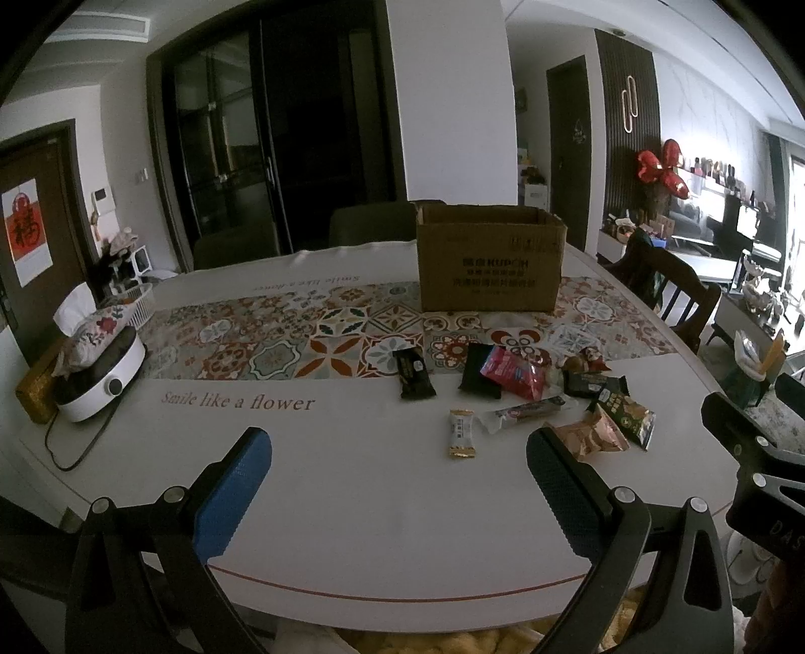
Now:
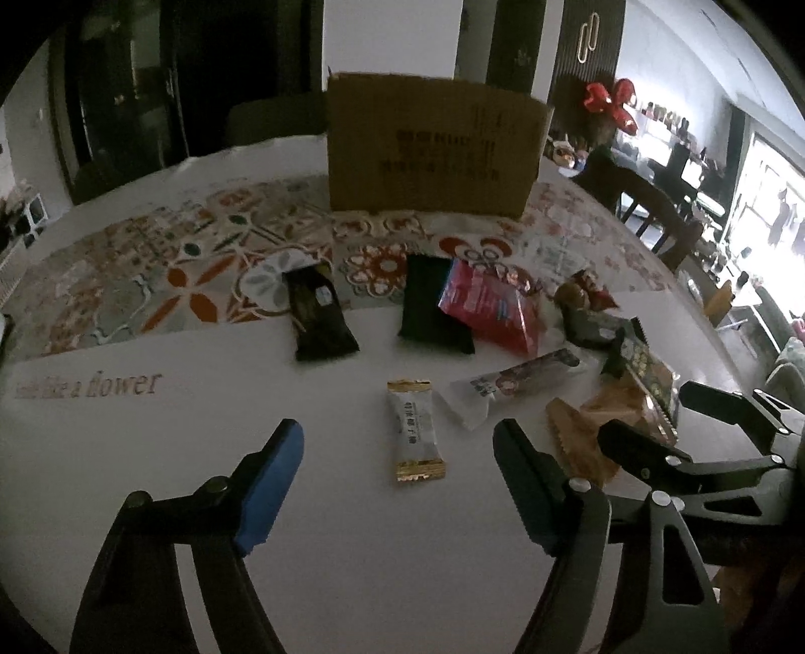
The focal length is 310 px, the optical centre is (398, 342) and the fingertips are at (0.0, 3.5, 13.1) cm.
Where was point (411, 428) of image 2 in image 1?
[459, 430]
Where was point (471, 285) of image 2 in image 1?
[502, 360]
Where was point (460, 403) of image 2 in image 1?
[487, 421]
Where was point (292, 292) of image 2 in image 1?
[399, 362]
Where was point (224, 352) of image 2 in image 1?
[357, 392]
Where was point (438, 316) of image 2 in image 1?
[481, 378]
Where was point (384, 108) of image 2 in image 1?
[453, 245]
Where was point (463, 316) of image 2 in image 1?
[495, 378]
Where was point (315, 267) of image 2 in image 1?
[413, 349]
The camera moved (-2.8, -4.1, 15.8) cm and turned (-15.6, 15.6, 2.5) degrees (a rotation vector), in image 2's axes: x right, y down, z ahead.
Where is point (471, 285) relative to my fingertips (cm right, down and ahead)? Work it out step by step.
Same point in image 1: (502, 360)
Lens distortion: too large to triangulate
Estimated depth ≈ 20.7 cm
Right of the camera ≈ 5.0 cm
Down from the camera ≈ -3.9 cm
From the fingertips = (right, down, depth) - fingertips = (5.0, -3.9, 20.7) - (0.0, 3.5, 13.1) = (5.0, -7.4, 7.6) cm
Would the fingertips close on that exact spot? no
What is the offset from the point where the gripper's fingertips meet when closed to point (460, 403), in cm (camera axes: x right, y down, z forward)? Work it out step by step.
Same point in image 1: (487, 421)
Lens distortion: too large to triangulate
Estimated depth ≈ 16.9 cm
Right of the camera = (x - centre x) × depth / focal length = (460 - 398) × 16.9 / 310 = 3.4 cm
Down from the camera = (y - centre y) × depth / focal length = (403 - 342) × 16.9 / 310 = 3.3 cm
From the fingertips = (right, down, depth) - fingertips = (3.4, 3.3, 16.9) - (0.0, 3.5, 13.1) = (3.4, -0.2, 3.8) cm
Would the fingertips close on that exact spot? no
